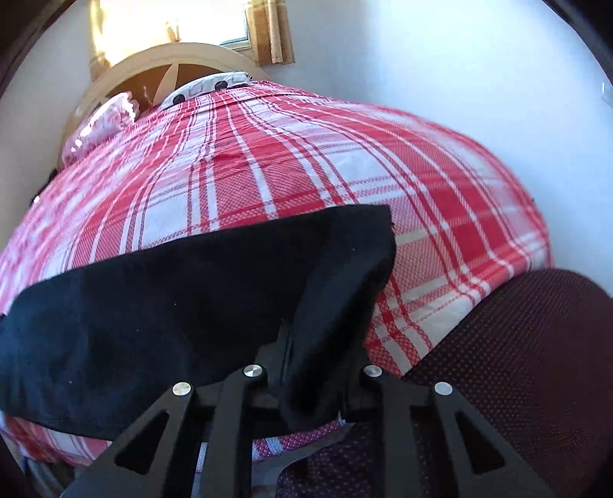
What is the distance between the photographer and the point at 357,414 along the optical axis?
0.210ft

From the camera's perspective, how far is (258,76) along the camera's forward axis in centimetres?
129.0

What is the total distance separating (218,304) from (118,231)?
14.1 cm

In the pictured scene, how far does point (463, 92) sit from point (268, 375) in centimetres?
136.2

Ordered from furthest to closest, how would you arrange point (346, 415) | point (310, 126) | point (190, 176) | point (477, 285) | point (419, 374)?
point (310, 126) → point (190, 176) → point (477, 285) → point (419, 374) → point (346, 415)

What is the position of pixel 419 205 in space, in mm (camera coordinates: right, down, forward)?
(89, -47, 172)

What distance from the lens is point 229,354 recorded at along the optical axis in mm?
116

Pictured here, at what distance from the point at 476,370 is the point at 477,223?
13.2 cm

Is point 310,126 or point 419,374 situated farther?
point 310,126

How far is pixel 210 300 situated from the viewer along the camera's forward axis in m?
0.13

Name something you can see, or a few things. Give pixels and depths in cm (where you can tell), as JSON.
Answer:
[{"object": "pants", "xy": [191, 306], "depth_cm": 12.5}, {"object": "dark dotted cloth", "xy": [517, 363]}]

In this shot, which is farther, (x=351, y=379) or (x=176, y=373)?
(x=176, y=373)

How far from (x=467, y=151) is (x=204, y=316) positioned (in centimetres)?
34.7

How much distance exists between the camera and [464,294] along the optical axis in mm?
134

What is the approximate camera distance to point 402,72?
1.01m

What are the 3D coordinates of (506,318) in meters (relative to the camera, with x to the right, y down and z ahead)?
(0.132, 0.037, 0.113)

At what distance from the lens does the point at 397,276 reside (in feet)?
0.49

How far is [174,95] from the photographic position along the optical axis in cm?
97.2
